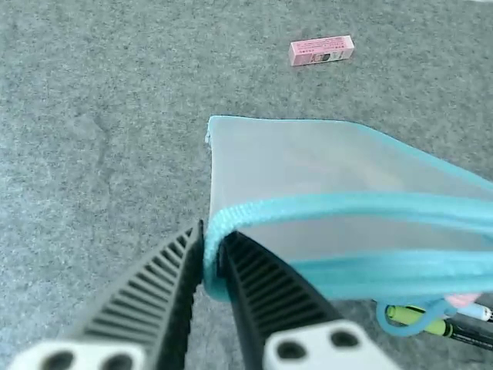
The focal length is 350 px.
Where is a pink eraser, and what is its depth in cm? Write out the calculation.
Position in the image: (321, 52)
Edge pixels: (289, 54), (354, 46)
Size in the image = √((354 - 289)² + (54 - 46)²) = 65 px
Physical size ≈ 5.7 cm
Depth = focal length · physical size / size in the image = 350 · 5.7 / 65 = 30.7 cm
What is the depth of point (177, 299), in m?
0.089
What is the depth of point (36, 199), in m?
0.267
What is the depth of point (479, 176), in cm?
28.4
